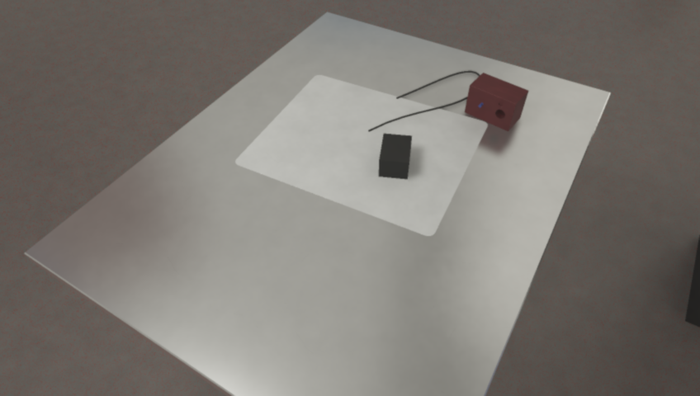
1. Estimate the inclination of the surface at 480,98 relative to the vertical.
0 degrees
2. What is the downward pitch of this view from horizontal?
49 degrees
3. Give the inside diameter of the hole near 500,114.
2.2 cm
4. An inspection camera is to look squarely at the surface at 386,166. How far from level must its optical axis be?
0 degrees
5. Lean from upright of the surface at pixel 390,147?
90 degrees
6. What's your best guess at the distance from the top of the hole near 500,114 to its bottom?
1.3 cm
